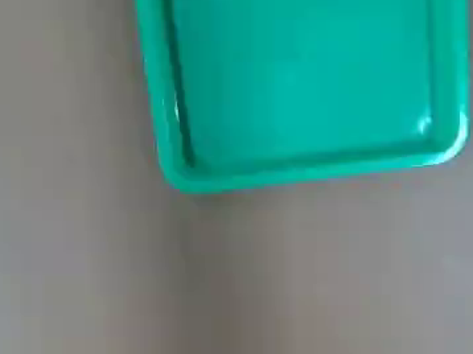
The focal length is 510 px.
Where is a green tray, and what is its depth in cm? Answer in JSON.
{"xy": [304, 38], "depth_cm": 54.8}
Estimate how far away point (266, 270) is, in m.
0.602
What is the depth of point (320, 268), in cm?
60.3
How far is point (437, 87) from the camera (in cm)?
55.6
